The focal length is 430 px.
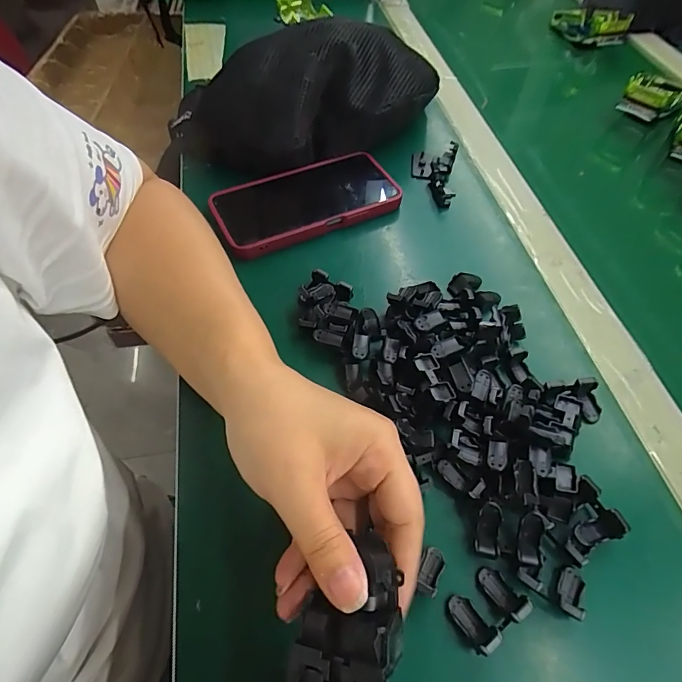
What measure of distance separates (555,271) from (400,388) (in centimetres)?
18.6

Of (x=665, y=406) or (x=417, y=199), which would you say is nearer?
(x=665, y=406)

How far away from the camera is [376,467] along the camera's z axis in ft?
0.632

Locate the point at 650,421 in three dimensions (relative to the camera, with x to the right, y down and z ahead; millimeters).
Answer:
(211, 55, 296)

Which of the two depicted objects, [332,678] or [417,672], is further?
[417,672]

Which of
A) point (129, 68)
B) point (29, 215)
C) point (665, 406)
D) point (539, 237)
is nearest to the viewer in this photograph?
point (29, 215)

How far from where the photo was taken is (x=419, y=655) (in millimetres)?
218

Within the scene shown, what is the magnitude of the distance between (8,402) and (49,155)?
0.122 meters

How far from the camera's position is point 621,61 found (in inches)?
23.35

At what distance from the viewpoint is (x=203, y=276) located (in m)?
0.261

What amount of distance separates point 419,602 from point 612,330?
246mm

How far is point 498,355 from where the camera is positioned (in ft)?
1.000

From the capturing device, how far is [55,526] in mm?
204

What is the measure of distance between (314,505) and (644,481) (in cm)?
22.4

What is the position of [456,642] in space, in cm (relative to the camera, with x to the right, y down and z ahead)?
(5.9, 15.5, 22.3)

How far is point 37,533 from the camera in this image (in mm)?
196

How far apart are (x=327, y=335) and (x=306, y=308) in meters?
0.037

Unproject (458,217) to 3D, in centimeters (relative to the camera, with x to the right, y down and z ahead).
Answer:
(11.3, -11.9, 41.6)

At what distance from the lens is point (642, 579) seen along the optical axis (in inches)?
9.69

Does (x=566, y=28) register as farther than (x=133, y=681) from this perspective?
Yes

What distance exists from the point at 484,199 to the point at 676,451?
261mm

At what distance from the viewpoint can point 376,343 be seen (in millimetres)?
330

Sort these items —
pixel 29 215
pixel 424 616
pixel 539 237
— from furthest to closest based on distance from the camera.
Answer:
pixel 539 237 > pixel 424 616 > pixel 29 215
